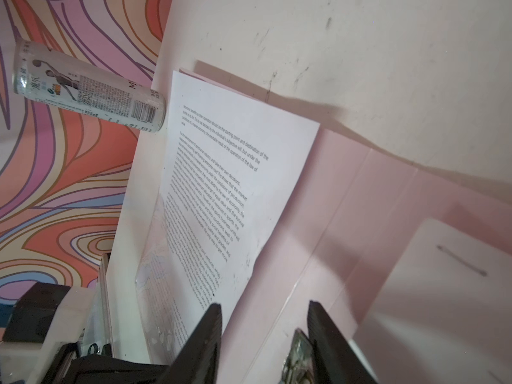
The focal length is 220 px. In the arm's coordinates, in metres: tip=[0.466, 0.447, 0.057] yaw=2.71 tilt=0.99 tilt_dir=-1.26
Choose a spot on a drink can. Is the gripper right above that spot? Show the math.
Drink can: at (54, 79)
Spot straight below the gripper: (306, 299)
Offset right in the image ≈ -0.226 m
Offset up in the image ≈ 0.189 m
Image right, in the arm's axes = (cos(yaw), sin(yaw)) = (cos(2.71), sin(2.71)) = (-0.908, 0.418)
Image up, in the arm's axes = (-sin(yaw), cos(yaw)) = (-0.418, -0.908)
Move = offset right * image right + offset up * image up = -0.226 * (-0.908, 0.418) + 0.189 * (-0.418, -0.908) = (0.126, -0.266) m
Target = tip + move = (0.466, 0.447) + (0.126, -0.266) = (0.592, 0.181) m
Length of the move = sqrt(0.126^2 + (-0.266)^2) = 0.294 m
Lined up (within 0.02 m)? 0.294 >= 0.02, so no
